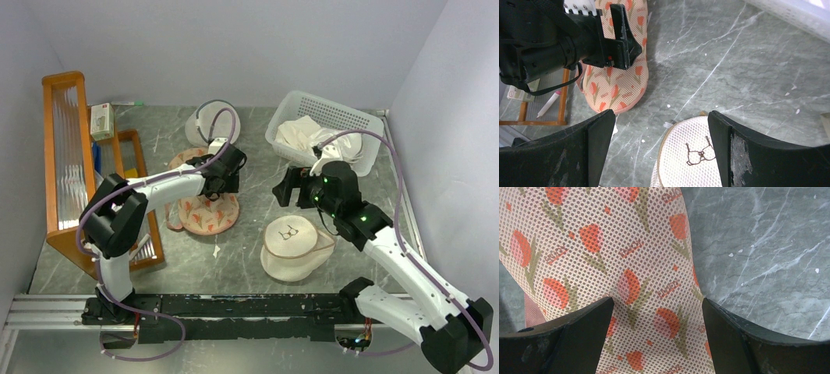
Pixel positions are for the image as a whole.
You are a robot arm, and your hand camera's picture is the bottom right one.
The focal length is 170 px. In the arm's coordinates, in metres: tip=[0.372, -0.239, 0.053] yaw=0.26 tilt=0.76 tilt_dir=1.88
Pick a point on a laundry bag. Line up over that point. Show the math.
Laundry bag: at (628, 261)
Where the gripper would land: (656, 301)
Error right in the image ~ -0.024 m
Error up in the image ~ 0.035 m
Image right, in the arm's axes = (cos(yaw), sin(yaw)) = (cos(0.26), sin(0.26)) = (0.966, 0.257)
Image up, in the arm's axes = (-sin(yaw), cos(yaw)) = (-0.257, 0.966)
Move = error right * image right + error up * image up = -0.024 * (0.966, 0.257) + 0.035 * (-0.257, 0.966) = (-0.032, 0.028) m
Goal = tip + move = (0.372, -0.239) + (-0.032, 0.028) = (0.340, -0.211) m
Distance to move = sqrt((-0.032)**2 + 0.028**2) = 0.043 m
Lined up before moving (within 0.02 m)? 0.043 >= 0.02, so no
